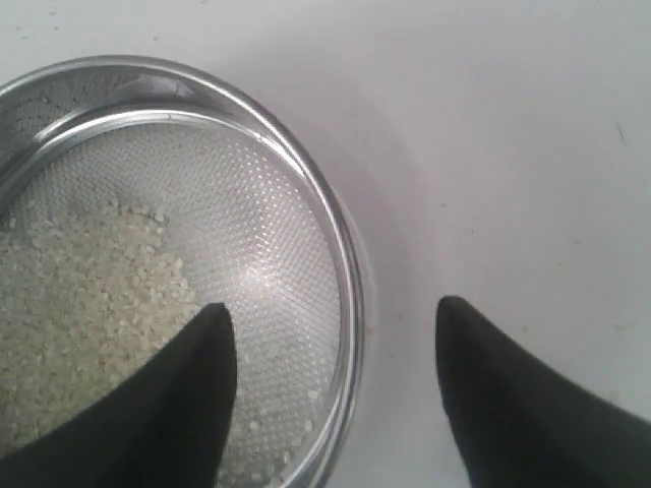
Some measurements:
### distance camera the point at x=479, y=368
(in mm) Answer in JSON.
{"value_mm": 91}

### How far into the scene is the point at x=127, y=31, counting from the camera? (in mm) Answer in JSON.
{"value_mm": 249}

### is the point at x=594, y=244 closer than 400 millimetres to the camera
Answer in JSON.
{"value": true}

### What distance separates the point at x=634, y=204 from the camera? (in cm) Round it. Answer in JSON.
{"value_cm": 19}

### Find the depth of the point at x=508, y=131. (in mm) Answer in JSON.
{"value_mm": 208}

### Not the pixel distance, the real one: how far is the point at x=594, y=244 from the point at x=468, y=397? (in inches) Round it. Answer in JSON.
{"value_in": 5}

